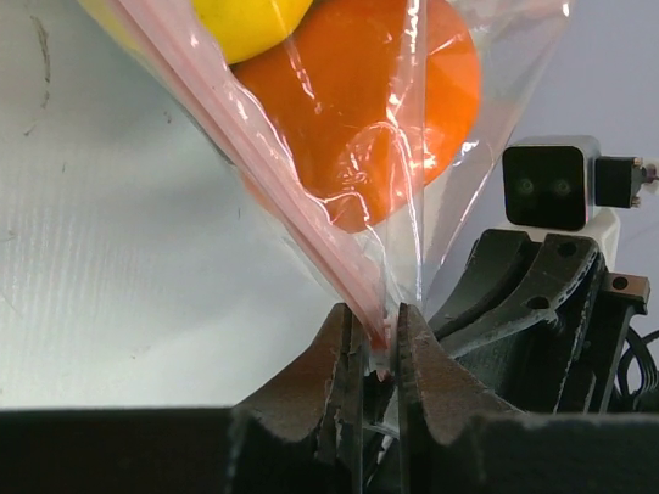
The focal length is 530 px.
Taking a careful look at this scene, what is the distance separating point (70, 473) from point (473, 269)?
20.1cm

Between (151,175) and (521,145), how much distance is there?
0.548 ft

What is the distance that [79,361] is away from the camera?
221mm

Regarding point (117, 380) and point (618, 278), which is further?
point (117, 380)

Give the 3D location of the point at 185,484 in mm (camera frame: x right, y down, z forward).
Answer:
(-8, 14, 31)

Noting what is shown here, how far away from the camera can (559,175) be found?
239mm

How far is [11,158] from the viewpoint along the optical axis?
171 mm

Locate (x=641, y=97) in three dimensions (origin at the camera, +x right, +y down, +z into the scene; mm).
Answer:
(343, -165, 545)

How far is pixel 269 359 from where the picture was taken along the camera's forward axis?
362 millimetres

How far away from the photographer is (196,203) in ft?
0.82

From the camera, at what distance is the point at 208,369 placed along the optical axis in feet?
0.99

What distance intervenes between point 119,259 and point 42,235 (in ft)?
0.12

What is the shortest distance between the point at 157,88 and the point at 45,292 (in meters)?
0.09

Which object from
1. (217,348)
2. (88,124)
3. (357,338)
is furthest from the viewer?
(217,348)

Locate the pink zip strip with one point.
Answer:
(267, 170)

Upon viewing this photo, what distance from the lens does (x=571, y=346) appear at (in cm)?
19.5

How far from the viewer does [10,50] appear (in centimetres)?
16.0

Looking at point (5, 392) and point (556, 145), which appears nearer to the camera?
point (5, 392)
